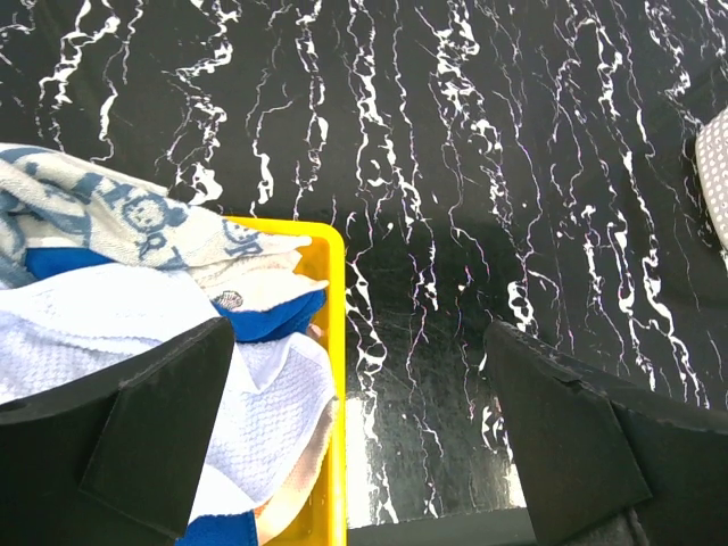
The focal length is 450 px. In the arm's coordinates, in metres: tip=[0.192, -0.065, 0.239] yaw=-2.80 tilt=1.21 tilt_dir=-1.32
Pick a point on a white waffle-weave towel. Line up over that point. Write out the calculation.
White waffle-weave towel: pixel (137, 313)
Going straight down, the gripper lands at: (307, 381)
Offset right in the picture ~ -0.110 m
Offset up in the picture ~ 0.036 m
Picture right, in the arm's axes = (cos(yaw), sin(yaw)) = (cos(-2.80), sin(-2.80)) = (-0.942, -0.335)
Picture up, in the arm's axes = (-sin(yaw), cos(yaw)) = (0.335, -0.942)
Move = offset right * picture right + offset up * picture up = -0.110 * (-0.942, -0.335) + 0.036 * (0.335, -0.942) = (0.116, 0.003) m
New position = tip + move = (0.192, -0.065) + (0.116, 0.003) = (0.308, -0.062) m
Distance to move = sqrt(0.116**2 + 0.003**2) = 0.116 m
Already lined up (within 0.02 m)? 0.116 >= 0.02, so no
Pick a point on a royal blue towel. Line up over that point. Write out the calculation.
Royal blue towel: pixel (271, 319)
Going straight down, the gripper lands at: (307, 381)
Offset right in the picture ~ -0.028 m
Offset up in the picture ~ 0.044 m
Picture right, in the arm's axes = (cos(yaw), sin(yaw)) = (cos(-2.80), sin(-2.80)) = (-0.942, -0.335)
Picture up, in the arm's axes = (-sin(yaw), cos(yaw)) = (0.335, -0.942)
Move = offset right * picture right + offset up * picture up = -0.028 * (-0.942, -0.335) + 0.044 * (0.335, -0.942) = (0.041, -0.032) m
New position = tip + move = (0.192, -0.065) + (0.041, -0.032) = (0.233, -0.097) m
Distance to move = sqrt(0.041**2 + (-0.032)**2) = 0.052 m
Already lined up (within 0.02 m)? 0.052 >= 0.02, so no
